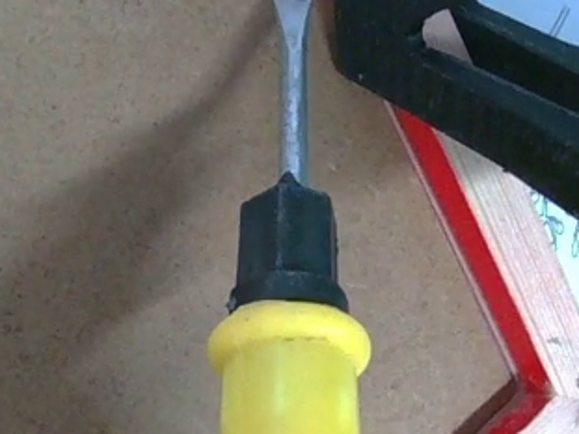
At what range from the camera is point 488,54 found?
0.491 feet

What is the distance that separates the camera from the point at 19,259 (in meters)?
0.112

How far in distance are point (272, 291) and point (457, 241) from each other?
69 millimetres

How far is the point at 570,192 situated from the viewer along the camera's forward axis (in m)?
0.117

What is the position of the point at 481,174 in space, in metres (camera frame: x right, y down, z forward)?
(0.035, -0.008, 0.151)

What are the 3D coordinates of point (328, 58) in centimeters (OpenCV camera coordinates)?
(0.7, -2.7, 14.3)

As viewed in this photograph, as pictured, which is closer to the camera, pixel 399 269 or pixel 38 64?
pixel 38 64

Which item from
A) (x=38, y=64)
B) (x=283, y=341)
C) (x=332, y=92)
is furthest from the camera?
(x=332, y=92)

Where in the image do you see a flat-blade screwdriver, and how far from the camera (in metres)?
[287, 401], 0.089 metres

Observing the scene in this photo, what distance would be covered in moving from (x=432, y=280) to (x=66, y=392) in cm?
7.1

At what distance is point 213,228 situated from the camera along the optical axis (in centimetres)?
12.8

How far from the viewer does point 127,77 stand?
123mm

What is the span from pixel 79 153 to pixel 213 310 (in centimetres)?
3.2

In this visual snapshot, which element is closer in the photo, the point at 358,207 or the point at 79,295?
the point at 79,295

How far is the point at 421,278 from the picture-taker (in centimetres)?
15.0

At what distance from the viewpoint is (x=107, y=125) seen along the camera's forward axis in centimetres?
12.0

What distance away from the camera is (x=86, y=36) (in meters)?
0.120
